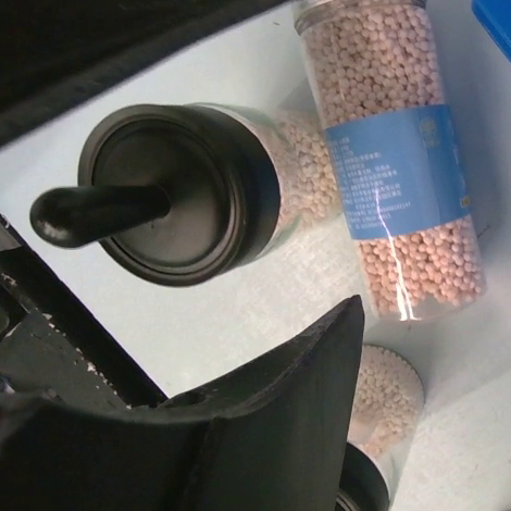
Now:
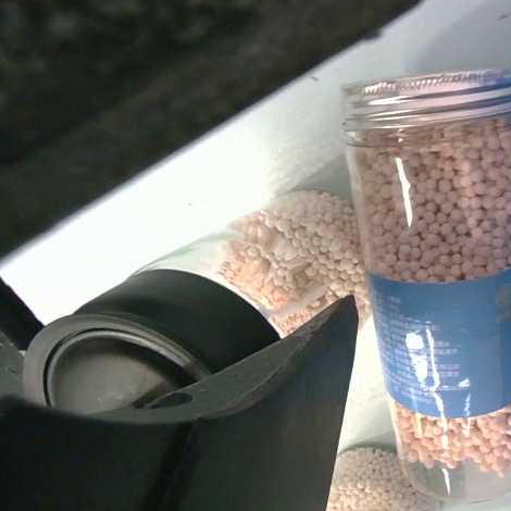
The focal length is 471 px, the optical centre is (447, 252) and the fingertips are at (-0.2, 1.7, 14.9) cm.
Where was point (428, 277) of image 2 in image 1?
[366, 114]
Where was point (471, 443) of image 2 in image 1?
[426, 275]
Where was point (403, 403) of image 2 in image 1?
[363, 238]
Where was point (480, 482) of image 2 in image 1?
[437, 310]
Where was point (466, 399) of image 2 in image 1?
[410, 217]
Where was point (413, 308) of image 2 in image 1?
[359, 143]
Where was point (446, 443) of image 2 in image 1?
[402, 271]
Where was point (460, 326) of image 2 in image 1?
[395, 150]
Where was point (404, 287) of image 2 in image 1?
[350, 127]
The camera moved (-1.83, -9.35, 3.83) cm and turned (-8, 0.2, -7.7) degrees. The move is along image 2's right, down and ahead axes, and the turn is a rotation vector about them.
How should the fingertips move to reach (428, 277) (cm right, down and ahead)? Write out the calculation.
Same point in image 1: (366, 114)
Lens distortion: small
Without the rotation = (366, 114) rotated by (8, -0.2, 7.7) degrees = (385, 29)
Disparity in y = 29 - 277 = -248 px
Pixels from centre = 29 - 252 = -223 px
Depth = (focal length * move down - pixels from centre * move ahead) / disparity = (471 * (-9.35) - (-223) * 3.83) / (-248) = (-4403.85 - (-854.09)) / (-248) = -3549.76 / (-248) = 14.3 cm
Right of the camera = (x - centre x) * depth / focal length = (428 - 447) * 14.3 / 471 = -0.6 cm
Down from the camera = (y - centre y) * depth / focal length = (277 - 252) * 14.3 / 471 = 0.8 cm
Offset = (right, down, depth) - fingertips = (-0.6, 0.8, 14.3) - (-0.2, 1.7, 14.9) = (-0.4, -0.9, -0.6) cm
Between the fingers? maybe
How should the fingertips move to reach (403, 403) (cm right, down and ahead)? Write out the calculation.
Same point in image 1: (363, 238)
Lens distortion: small
Without the rotation = (363, 238) rotated by (8, -0.2, 7.7) degrees = (367, 160)
Disparity in y = 160 - 403 = -243 px
Pixels from centre = 160 - 252 = -92 px
Depth = (focal length * move down - pixels from centre * move ahead) / disparity = (471 * (-9.35) - (-92) * 3.83) / (-243) = (-4403.85 - (-352.36)) / (-243) = -4051.49 / (-243) = 16.7 cm
Right of the camera = (x - centre x) * depth / focal length = (403 - 447) * 16.7 / 471 = -1.6 cm
Down from the camera = (y - centre y) * depth / focal length = (403 - 252) * 16.7 / 471 = 5.4 cm
Offset = (right, down, depth) - fingertips = (-1.6, 5.4, 16.7) - (-0.2, 1.7, 14.9) = (-1.4, 3.7, 1.8) cm
Between the fingers? no
